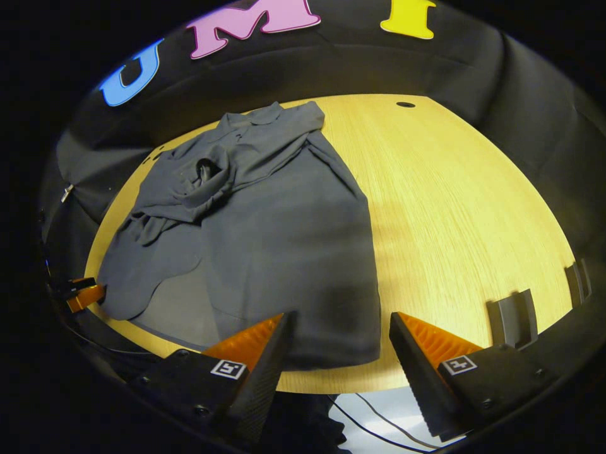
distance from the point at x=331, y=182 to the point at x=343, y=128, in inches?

7.5

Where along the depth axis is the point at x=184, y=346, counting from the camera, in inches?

6.4

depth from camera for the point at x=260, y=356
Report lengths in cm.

8.4

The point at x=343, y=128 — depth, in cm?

35.9

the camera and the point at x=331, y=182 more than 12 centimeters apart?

yep

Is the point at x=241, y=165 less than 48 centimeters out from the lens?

yep

